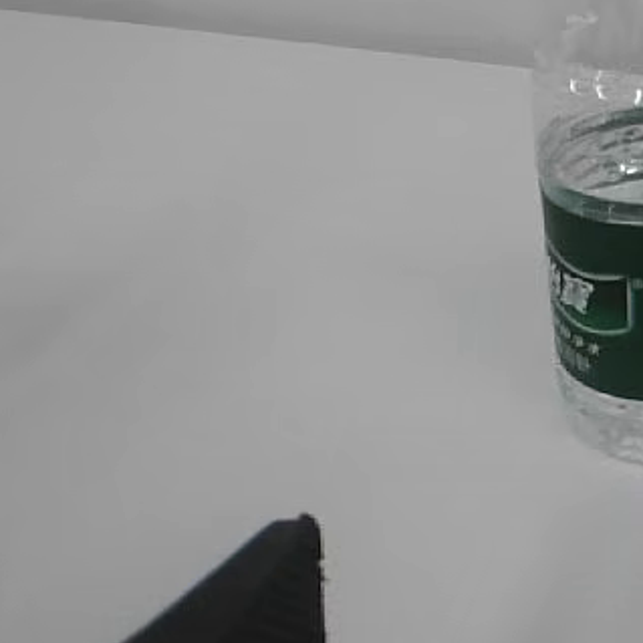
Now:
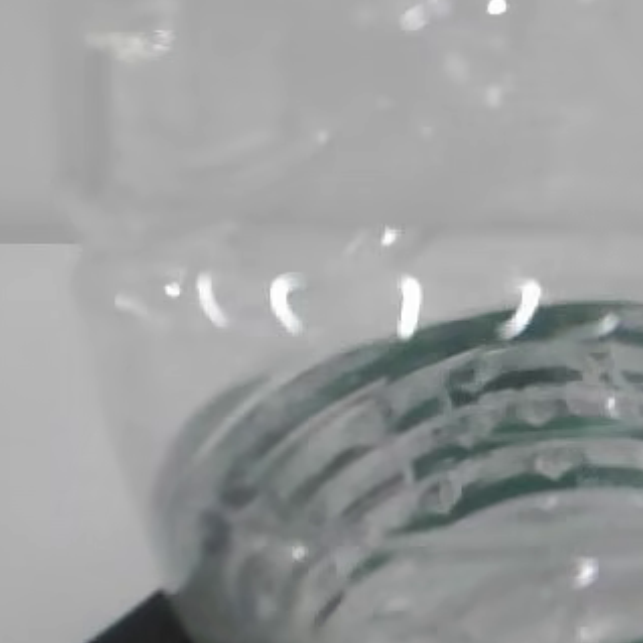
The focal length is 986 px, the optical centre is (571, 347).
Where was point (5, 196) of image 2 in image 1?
[272, 1]
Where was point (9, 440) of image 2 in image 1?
[322, 166]
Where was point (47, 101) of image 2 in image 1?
out of view
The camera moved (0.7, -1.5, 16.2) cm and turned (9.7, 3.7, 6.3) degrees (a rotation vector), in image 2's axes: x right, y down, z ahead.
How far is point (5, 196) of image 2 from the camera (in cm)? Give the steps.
In image 1: (272, 1)
Lens distortion: small
Corrected for the turn = (272, 1) rotated by (-9.7, -3.7, -6.3) degrees = (188, 211)
Disparity in x = 188 − 5 = 183 px
Pixels from centre = 188 − 571 = -383 px
Depth = (focal length × move right − pixels from centre × move ahead) ÷ disparity = (986 × 0.7 − (-383) × 16.2) ÷ 183 = (690.2 − (-6204.6)) ÷ 183 = 6894.8 ÷ 183 = 37.7 cm
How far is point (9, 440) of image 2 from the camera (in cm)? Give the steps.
In image 1: (322, 166)
Lens distortion: small
Corrected for the turn = (322, 166) rotated by (-9.7, -3.7, -6.3) degrees = (248, 365)
Disparity in x = 248 − 9 = 239 px
Pixels from centre = 248 − 571 = -323 px
Depth = (focal length × move right − pixels from centre × move ahead) ÷ disparity = (986 × 0.7 − (-323) × 16.2) ÷ 239 = (690.2 − (-5232.6)) ÷ 239 = 5922.8 ÷ 239 = 24.8 cm
